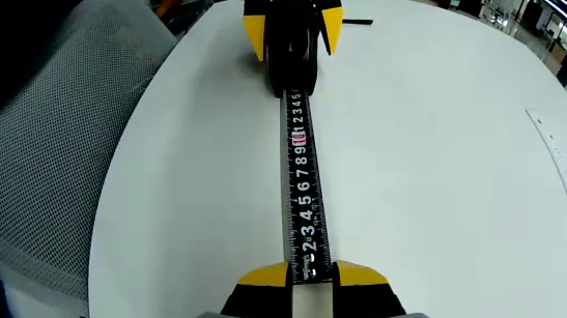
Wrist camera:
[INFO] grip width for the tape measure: 2.4 centimeters.
